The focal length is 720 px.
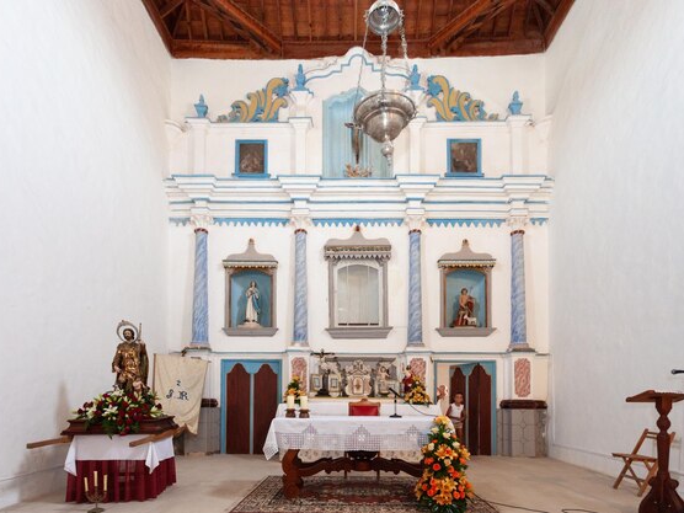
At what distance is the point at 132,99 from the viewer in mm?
12248

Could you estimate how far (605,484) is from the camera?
961cm

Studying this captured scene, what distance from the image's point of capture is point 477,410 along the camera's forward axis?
13.6 metres

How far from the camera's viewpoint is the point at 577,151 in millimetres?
12311

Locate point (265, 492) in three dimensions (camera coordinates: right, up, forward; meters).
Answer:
(-0.94, -2.88, 8.80)

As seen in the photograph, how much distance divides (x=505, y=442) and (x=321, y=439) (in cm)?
617

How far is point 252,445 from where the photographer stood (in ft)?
44.5

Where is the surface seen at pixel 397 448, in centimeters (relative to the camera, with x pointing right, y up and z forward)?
(64, -218, 820)

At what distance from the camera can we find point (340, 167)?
14.6 metres

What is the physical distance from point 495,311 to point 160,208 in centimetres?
667

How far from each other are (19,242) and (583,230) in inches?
333

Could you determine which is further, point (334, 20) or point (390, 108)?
point (334, 20)

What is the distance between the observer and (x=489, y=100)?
14798mm

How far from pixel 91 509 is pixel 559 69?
36.2 ft

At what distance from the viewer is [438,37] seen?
14.6 m

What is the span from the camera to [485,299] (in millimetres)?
13933

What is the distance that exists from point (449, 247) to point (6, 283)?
8.43 metres

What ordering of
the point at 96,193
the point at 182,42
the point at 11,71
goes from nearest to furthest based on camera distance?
the point at 11,71 → the point at 96,193 → the point at 182,42

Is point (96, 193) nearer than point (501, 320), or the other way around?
point (96, 193)

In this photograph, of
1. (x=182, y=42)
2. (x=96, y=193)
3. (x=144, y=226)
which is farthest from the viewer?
(x=182, y=42)

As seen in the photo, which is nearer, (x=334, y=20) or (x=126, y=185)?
(x=126, y=185)

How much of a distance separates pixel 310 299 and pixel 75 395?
530 centimetres

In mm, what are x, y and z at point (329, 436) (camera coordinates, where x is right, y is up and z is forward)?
(-148, -2068, 8314)
